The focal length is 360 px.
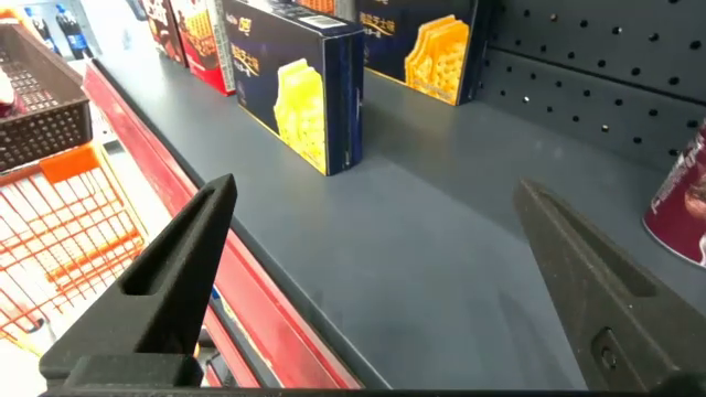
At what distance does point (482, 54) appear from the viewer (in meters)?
0.337

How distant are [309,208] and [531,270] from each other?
0.137 m

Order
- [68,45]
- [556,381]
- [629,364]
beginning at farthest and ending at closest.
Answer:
[68,45]
[556,381]
[629,364]

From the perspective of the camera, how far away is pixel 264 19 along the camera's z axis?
0.809 ft

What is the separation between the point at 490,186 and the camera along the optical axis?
10.04 inches

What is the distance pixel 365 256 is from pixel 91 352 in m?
0.154

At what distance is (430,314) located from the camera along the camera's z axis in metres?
0.180

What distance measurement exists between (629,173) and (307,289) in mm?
262

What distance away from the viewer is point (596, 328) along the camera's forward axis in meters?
0.081

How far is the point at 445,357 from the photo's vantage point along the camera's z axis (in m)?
0.164

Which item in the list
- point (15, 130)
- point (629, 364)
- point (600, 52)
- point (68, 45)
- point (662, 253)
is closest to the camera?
point (629, 364)

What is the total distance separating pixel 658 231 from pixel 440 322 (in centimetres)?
15.2

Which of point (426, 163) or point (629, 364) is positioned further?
point (426, 163)

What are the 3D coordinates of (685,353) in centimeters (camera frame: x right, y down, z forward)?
(5.9, 2.8, 6.4)

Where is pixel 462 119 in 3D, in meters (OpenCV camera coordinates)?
(0.101, -0.072, 0.331)

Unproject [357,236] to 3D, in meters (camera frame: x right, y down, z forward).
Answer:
(0.003, 0.023, 0.218)

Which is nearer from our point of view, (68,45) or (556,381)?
(556,381)

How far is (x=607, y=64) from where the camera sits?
0.284 metres

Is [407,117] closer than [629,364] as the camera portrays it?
No

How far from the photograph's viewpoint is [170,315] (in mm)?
75

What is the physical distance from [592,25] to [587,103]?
0.060 m

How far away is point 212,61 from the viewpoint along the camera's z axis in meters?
0.357

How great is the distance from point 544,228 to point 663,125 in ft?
0.817
